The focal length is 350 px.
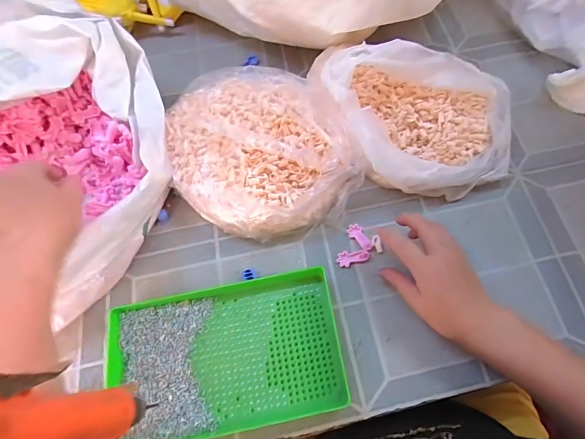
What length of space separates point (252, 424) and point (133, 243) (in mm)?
248

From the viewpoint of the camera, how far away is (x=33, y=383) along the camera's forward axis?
7.53 inches

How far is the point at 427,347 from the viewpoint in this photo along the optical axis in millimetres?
383

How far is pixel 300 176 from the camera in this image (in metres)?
0.466

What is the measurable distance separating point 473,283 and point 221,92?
39.9 centimetres

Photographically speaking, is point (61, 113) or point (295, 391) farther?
point (61, 113)

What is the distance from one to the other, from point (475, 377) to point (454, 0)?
605 millimetres

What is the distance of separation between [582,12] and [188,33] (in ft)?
2.058

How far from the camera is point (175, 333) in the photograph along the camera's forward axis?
408mm

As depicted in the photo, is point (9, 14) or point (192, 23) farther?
point (192, 23)

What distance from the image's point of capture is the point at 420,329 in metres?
0.390

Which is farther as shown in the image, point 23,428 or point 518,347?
point 518,347

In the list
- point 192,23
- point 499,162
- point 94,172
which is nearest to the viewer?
point 499,162

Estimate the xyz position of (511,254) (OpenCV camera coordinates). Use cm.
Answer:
(27.9, 4.4, 41.6)

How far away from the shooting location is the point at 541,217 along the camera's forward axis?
1.387ft

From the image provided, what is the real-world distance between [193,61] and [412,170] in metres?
0.429

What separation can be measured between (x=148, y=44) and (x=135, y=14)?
1.77 inches

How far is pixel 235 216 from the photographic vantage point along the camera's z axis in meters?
0.427

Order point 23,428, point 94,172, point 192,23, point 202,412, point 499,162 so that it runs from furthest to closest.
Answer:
point 192,23, point 94,172, point 499,162, point 202,412, point 23,428

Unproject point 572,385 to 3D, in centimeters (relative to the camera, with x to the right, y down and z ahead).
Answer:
(25.1, 14.9, 28.8)

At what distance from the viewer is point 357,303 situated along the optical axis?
1.358 ft

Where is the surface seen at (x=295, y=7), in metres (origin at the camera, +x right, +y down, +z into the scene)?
(0.006, -0.273, 0.448)

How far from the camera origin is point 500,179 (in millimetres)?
446
